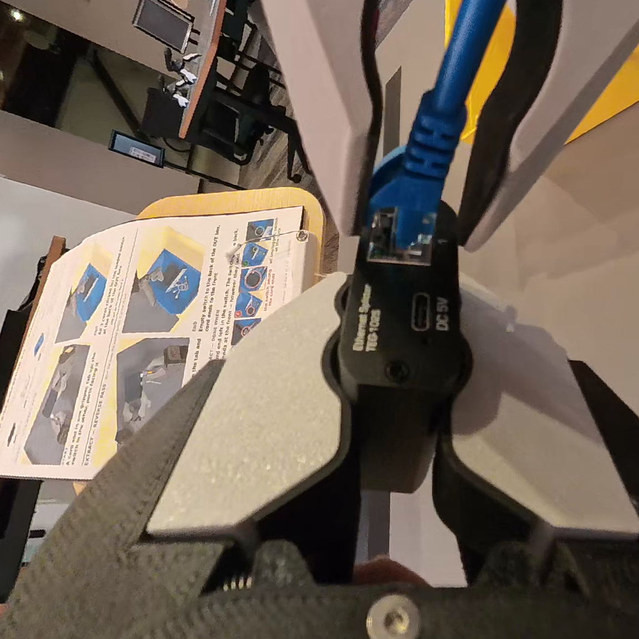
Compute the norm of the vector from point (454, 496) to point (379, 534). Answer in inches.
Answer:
It's about 20.8 in.
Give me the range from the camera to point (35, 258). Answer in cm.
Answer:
That's 447.1 cm.
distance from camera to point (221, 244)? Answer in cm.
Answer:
The camera is 51.4 cm from point (221, 244).
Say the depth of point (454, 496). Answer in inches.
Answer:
That's 2.7 in.
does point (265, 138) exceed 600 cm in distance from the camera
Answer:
No
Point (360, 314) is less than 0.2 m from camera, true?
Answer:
Yes
